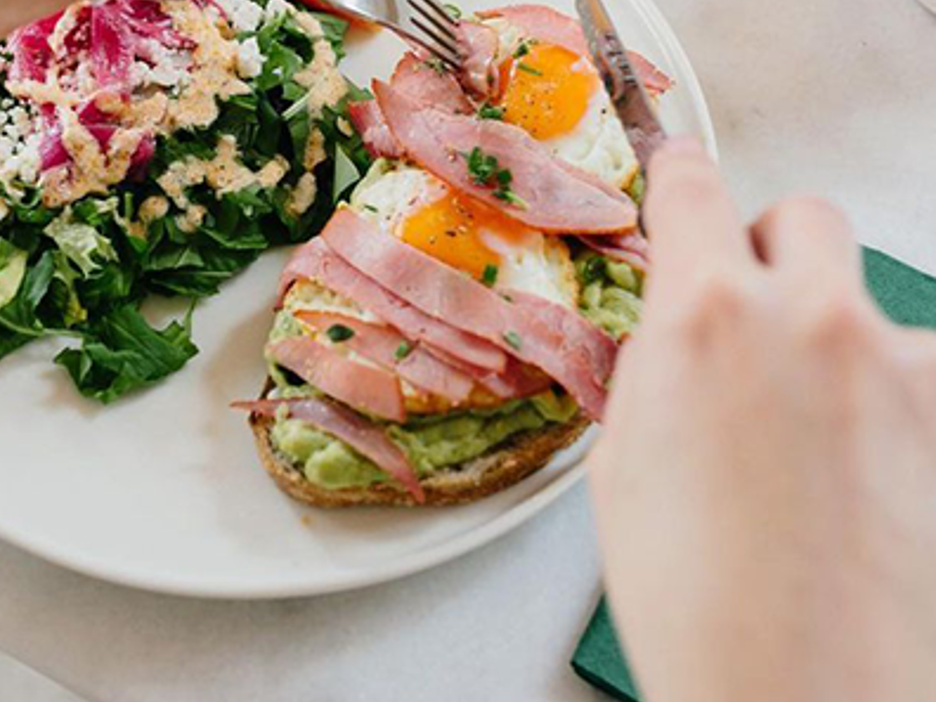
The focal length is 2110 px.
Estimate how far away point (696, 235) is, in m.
0.465
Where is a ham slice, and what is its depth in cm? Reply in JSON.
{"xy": [483, 308], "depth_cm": 59.5}
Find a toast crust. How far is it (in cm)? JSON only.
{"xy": [436, 483], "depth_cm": 59.1}
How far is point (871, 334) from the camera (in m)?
0.449
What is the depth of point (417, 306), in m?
0.599
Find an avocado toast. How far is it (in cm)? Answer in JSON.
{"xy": [459, 282], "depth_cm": 60.1}
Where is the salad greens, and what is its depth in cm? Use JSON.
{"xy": [93, 247], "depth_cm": 63.7}
